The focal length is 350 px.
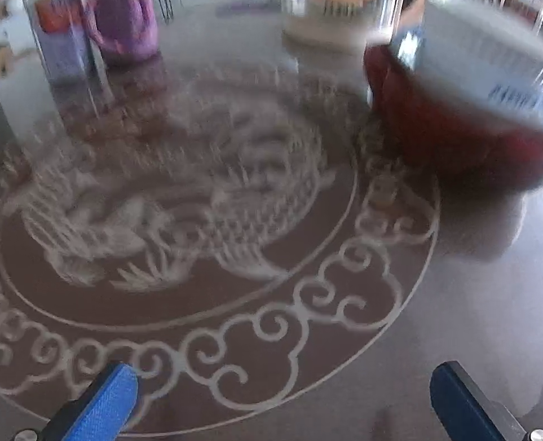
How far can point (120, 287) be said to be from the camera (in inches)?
6.34

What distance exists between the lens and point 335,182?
0.212 m

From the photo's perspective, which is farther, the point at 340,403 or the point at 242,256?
the point at 242,256

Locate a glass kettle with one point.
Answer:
(345, 0)

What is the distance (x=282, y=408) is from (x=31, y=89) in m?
0.454

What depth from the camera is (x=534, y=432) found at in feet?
0.185

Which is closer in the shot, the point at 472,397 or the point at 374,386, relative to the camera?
the point at 472,397

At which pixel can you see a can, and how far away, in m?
(60, 40), 0.293 m

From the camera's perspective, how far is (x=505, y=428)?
6.1 centimetres

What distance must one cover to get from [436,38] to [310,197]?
140 millimetres

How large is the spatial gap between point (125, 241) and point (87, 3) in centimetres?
28.3

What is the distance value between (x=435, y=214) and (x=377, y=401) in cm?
12.2

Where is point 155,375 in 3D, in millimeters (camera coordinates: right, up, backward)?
(-51, -65, -133)

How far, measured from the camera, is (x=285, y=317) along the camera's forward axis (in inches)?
6.00

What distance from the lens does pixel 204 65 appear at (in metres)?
0.335

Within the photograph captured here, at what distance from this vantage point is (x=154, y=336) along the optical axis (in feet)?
0.474

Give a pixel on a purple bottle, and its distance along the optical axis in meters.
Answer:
[122,14], 0.300 meters

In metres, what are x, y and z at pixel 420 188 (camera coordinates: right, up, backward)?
(0.097, 0.023, -0.212)

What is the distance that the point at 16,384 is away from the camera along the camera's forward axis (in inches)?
4.82

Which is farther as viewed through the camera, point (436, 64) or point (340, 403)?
point (436, 64)
